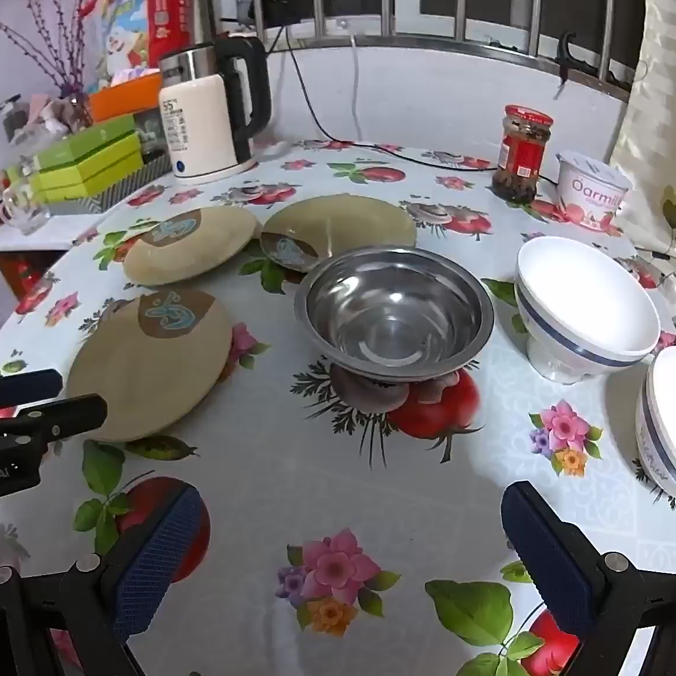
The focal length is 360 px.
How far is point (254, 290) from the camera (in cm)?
29.8
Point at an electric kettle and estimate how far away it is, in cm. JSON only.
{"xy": [209, 133], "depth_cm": 41.7}
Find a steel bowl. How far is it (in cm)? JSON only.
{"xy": [394, 313], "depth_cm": 27.2}
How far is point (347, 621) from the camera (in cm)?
15.0
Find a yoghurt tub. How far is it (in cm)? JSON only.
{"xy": [593, 189], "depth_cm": 33.8}
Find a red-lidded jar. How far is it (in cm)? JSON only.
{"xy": [527, 131], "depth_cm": 32.8}
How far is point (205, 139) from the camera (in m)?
0.422
